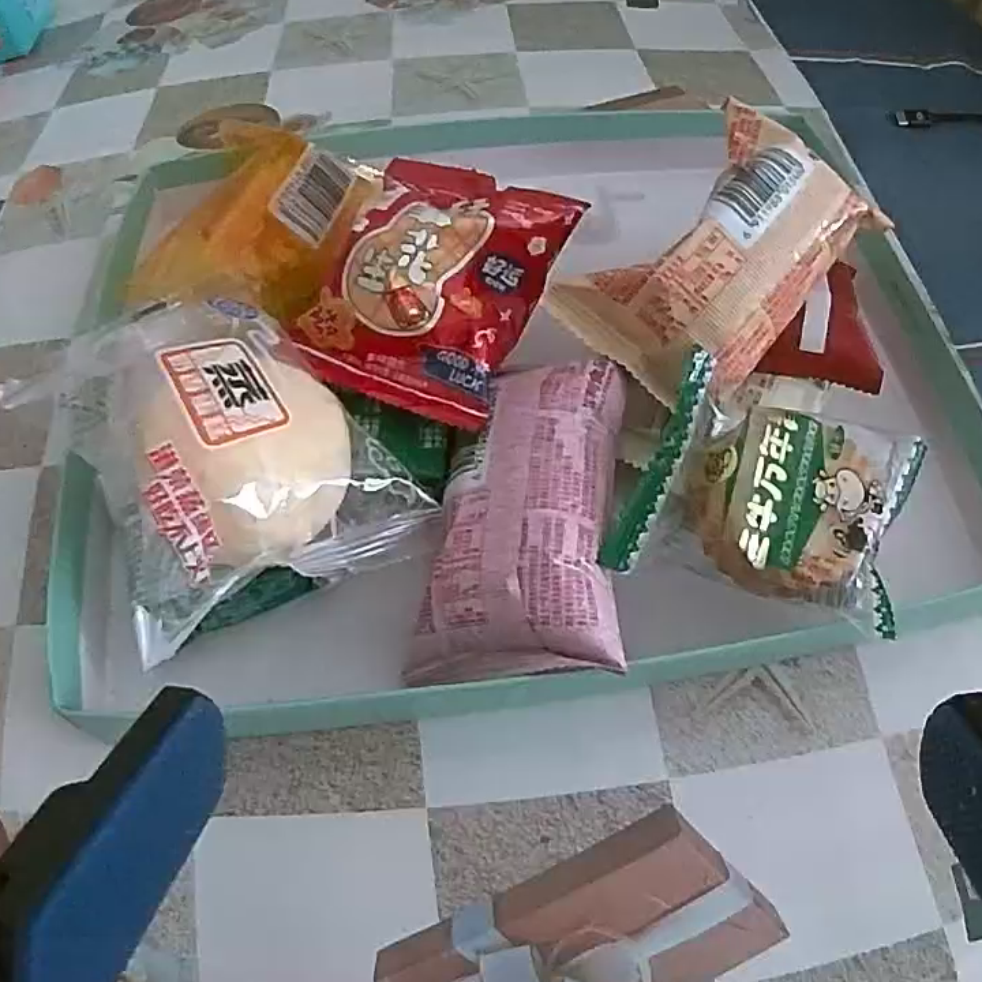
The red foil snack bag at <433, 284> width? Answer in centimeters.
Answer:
5.9 cm.
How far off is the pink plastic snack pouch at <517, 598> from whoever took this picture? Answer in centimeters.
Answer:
20.2 cm.
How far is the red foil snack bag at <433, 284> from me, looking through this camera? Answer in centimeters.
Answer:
23.6 cm.
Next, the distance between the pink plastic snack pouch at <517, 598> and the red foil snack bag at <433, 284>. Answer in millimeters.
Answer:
94 mm.
